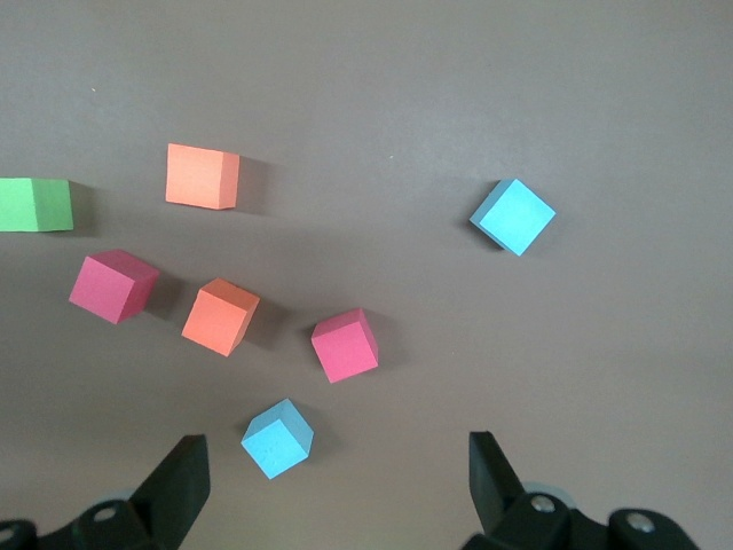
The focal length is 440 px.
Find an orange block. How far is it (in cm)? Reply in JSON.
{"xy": [222, 309], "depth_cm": 50.1}
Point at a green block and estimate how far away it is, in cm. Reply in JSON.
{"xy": [34, 205], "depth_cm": 48.4}
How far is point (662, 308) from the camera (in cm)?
54.7
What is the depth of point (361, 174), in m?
0.524
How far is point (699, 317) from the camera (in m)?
0.548
